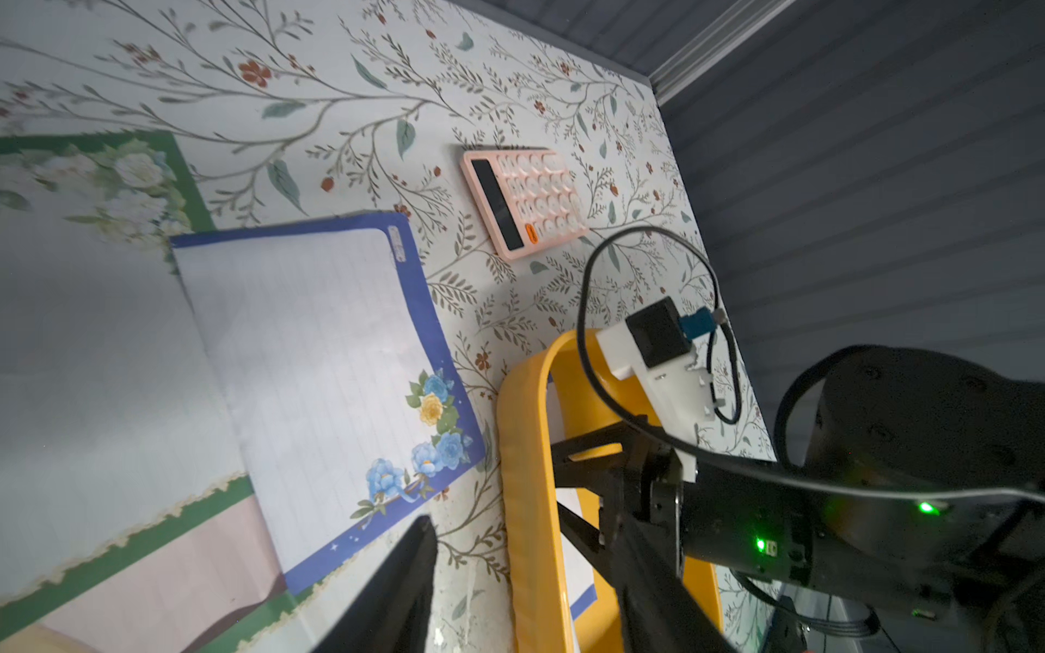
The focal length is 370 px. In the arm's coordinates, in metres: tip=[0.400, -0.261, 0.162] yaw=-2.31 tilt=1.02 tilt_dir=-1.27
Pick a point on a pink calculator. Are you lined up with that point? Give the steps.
Pink calculator: at (520, 182)
Going straight down, the gripper lands at: (354, 502)
Offset right in the image ≈ 0.096 m
Offset up in the image ≈ 0.235 m
Image right, in the arm's axes = (cos(yaw), sin(yaw)) = (cos(-2.31), sin(-2.31)) = (-0.674, -0.739)
Image up, in the arm's axes = (-sin(yaw), cos(yaw)) = (0.739, -0.674)
Move = offset right × image right + offset up × image up = 0.096 × (-0.674, -0.739) + 0.235 × (0.739, -0.674) = (0.109, -0.229) m
Target = tip + move = (0.400, -0.261) + (0.109, -0.229) = (0.509, -0.490) m
Length of the move = √(0.109² + (-0.229)²) = 0.254 m
Lined up (within 0.02 m)? 0.254 ≥ 0.02, so no
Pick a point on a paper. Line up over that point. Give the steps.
Paper: at (357, 431)
Going straight down, the gripper lands at: (354, 502)
Offset right in the image ≈ -0.005 m
Offset up in the image ≈ 0.035 m
Image right, in the arm's axes = (cos(yaw), sin(yaw)) = (cos(-2.31), sin(-2.31)) = (-0.674, -0.739)
Image up, in the arm's axes = (-sin(yaw), cos(yaw)) = (0.739, -0.674)
Move = offset right × image right + offset up × image up = -0.005 × (-0.674, -0.739) + 0.035 × (0.739, -0.674) = (0.029, -0.020) m
Target = tip + move = (0.400, -0.261) + (0.029, -0.020) = (0.429, -0.281) m
Length of the move = √(0.029² + (-0.020)²) = 0.035 m
Already lined up (within 0.02 m)? 0.035 ≥ 0.02, so no
